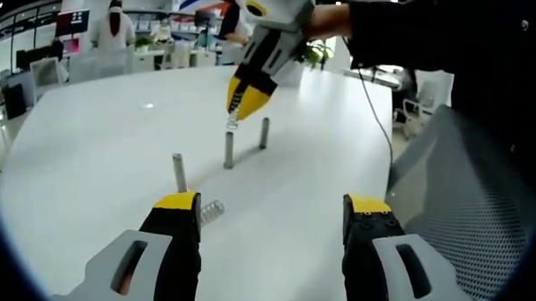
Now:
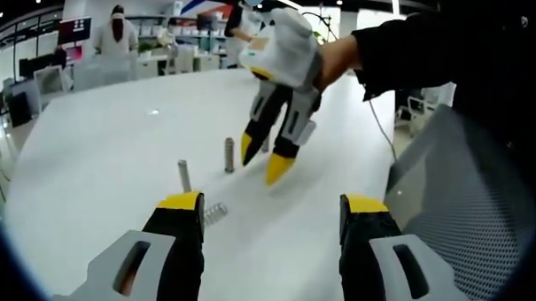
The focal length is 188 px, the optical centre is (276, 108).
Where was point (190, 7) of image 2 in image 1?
[189, 3]
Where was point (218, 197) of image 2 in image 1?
[215, 194]
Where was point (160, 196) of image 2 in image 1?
[155, 190]
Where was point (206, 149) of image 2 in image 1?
[202, 144]
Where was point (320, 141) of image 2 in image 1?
[318, 140]
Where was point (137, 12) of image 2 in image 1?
[136, 7]
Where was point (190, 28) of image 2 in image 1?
[187, 24]
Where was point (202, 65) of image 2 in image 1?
[198, 62]
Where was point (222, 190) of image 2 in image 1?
[219, 187]
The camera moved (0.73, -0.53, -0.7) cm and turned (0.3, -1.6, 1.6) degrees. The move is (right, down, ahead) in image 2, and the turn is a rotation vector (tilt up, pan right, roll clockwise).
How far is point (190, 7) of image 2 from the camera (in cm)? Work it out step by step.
In image 1: (189, 3)
Lens distortion: too large to triangulate
Depth ≈ 403.9 cm
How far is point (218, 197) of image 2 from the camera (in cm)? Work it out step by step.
In image 1: (215, 194)
Lens distortion: too large to triangulate
Depth ≈ 22.2 cm
